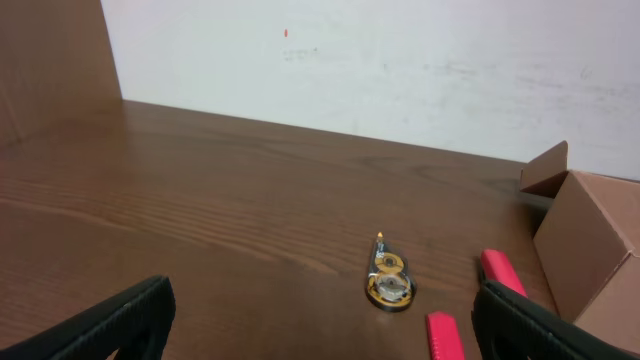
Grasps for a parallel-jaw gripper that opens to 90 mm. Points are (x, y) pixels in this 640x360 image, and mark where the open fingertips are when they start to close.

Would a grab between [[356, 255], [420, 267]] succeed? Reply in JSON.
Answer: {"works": true}

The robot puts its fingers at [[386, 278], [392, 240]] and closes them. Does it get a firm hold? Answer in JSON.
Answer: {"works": false, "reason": "finger_hits_object"}

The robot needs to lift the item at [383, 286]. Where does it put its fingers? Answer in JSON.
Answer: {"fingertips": [[349, 264], [432, 280]]}

